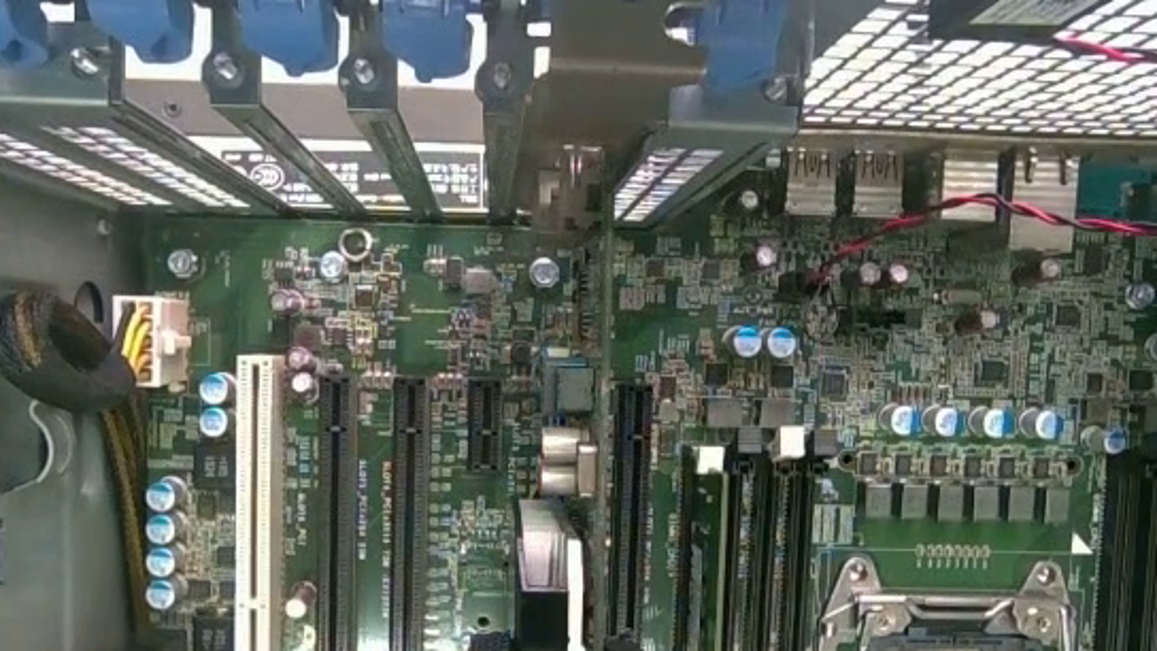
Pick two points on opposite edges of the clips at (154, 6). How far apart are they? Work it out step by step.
Real size ≈ 1.3 cm
Endpoints: (86, 6), (192, 6)
Size in the image = 192 - 86 = 106 px
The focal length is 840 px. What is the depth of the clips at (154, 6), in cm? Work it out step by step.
Distance from the camera = focal length * real size / size in the image = 840 * 1.3 / 106 = 10.3 cm
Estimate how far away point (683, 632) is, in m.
0.240
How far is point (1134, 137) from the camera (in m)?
0.196
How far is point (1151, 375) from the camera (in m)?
0.239
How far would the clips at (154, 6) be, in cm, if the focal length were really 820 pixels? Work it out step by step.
Distance from the camera = focal length * real size / size in the image = 820 * 1.3 / 106 = 10.1 cm
